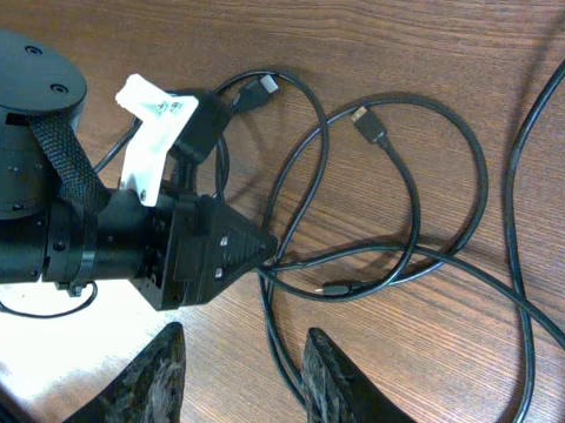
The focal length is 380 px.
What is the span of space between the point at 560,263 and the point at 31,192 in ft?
0.957

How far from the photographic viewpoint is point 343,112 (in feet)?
0.992

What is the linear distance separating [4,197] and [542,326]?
0.298m

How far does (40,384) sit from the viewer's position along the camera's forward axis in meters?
0.418

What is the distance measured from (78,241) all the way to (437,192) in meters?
0.230

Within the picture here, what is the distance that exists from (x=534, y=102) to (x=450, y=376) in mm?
182

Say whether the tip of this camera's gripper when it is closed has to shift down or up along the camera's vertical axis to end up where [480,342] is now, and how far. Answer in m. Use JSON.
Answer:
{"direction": "down", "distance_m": 0.051}

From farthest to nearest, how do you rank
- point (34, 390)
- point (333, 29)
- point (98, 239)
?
point (34, 390), point (333, 29), point (98, 239)

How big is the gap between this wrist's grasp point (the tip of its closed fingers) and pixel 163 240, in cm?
12.4

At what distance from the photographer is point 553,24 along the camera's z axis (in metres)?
0.256

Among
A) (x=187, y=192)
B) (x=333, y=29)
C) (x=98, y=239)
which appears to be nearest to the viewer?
(x=98, y=239)

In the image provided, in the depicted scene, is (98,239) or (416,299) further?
(416,299)

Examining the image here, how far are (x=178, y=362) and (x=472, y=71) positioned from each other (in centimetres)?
27.4

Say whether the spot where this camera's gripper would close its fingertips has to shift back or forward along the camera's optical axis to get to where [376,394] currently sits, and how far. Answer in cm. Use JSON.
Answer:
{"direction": "back", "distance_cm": 3.0}

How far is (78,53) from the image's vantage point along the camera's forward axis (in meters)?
0.428

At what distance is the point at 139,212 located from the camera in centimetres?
20.5

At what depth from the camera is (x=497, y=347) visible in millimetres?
256

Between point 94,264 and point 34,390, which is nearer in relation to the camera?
point 94,264

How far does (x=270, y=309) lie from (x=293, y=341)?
31 millimetres

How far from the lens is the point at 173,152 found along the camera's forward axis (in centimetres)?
22.5

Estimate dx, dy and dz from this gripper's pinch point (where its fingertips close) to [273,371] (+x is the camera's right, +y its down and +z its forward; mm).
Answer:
(1, 96, 217)

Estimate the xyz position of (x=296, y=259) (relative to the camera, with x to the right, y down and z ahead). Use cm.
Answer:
(1.0, 3.8, 31.0)

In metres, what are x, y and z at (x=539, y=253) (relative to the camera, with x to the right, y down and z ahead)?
(0.158, 0.026, 0.251)

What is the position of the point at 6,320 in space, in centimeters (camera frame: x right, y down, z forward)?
(-34.9, 13.8, 45.0)

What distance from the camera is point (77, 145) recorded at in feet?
0.489

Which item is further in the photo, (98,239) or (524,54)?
(524,54)

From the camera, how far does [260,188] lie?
0.327 metres
